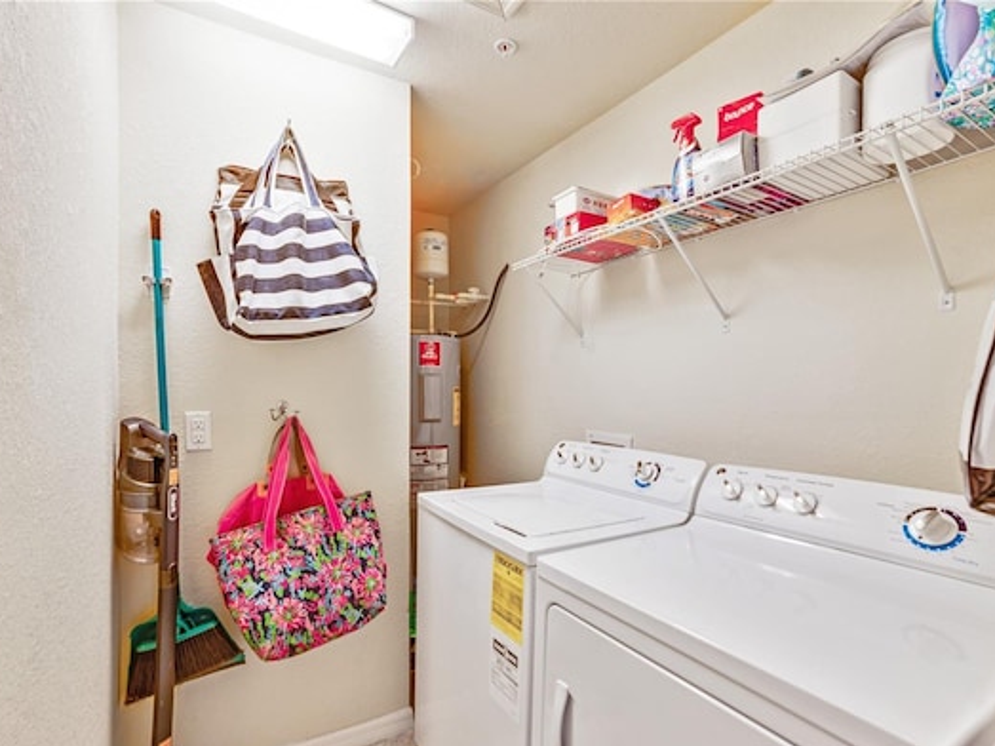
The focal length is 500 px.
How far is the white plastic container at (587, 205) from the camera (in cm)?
185.6
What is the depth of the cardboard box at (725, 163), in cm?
133.4
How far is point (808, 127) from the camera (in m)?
1.199
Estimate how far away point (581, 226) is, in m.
1.832
